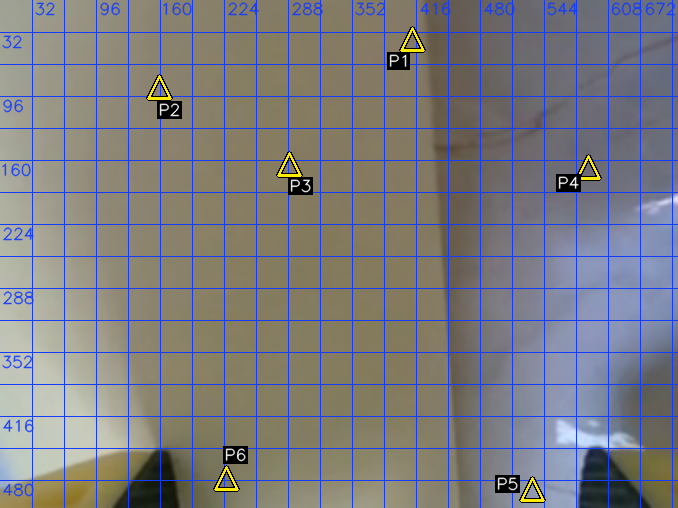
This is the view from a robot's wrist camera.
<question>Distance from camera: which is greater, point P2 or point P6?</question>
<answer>Point P6.</answer>
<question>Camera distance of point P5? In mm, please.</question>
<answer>Approximately 111 millimeters.</answer>
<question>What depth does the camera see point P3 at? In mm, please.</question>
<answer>Approximately 98 millimeters.</answer>
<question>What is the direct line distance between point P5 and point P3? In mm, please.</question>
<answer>Approximately 53 millimeters.</answer>
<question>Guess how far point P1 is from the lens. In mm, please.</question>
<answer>Approximately 82 millimeters.</answer>
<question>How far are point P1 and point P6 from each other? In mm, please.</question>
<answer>Approximately 77 millimeters.</answer>
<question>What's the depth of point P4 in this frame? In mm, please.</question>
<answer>Approximately 79 millimeters.</answer>
